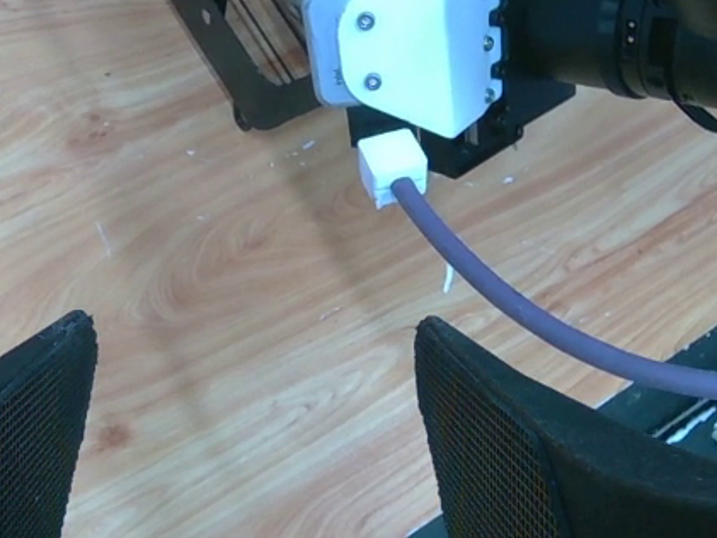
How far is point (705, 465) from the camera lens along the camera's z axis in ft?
0.271

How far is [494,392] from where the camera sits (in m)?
0.105

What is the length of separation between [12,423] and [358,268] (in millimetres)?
331

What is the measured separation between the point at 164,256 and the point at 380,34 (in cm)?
20.7

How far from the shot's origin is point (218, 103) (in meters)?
0.426

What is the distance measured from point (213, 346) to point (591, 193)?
0.841 feet

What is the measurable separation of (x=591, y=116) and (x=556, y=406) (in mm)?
433

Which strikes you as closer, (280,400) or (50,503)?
(50,503)

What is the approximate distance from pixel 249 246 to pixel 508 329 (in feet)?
0.509

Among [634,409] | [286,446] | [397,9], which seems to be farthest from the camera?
[634,409]

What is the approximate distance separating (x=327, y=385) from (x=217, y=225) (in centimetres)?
10.6

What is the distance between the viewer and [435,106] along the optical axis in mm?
244

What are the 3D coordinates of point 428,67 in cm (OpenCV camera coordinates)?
(2.2, -6.5, 23.8)

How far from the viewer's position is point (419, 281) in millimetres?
429

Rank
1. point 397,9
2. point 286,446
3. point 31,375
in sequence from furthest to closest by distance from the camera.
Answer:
point 286,446
point 397,9
point 31,375

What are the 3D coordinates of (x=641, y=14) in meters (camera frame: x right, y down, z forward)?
(0.090, -0.082, 0.245)

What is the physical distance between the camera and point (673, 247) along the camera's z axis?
19.14 inches

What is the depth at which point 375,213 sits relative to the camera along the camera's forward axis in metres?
0.434

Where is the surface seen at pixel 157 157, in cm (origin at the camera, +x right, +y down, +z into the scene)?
(-11.4, -6.3, 40.5)

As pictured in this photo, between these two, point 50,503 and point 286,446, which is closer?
point 50,503

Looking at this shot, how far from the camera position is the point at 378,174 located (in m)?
0.244

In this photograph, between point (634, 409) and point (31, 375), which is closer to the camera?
point (31, 375)

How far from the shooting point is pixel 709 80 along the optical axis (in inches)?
9.47
